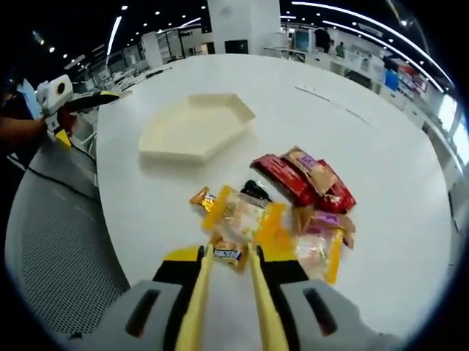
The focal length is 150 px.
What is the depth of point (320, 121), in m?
0.27
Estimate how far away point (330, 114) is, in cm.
29.1
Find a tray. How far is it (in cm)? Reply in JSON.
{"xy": [191, 131], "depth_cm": 26.8}
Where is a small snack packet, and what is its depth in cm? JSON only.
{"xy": [242, 216], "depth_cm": 14.4}
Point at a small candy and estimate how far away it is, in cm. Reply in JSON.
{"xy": [204, 199], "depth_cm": 17.1}
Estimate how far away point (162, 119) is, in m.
0.29
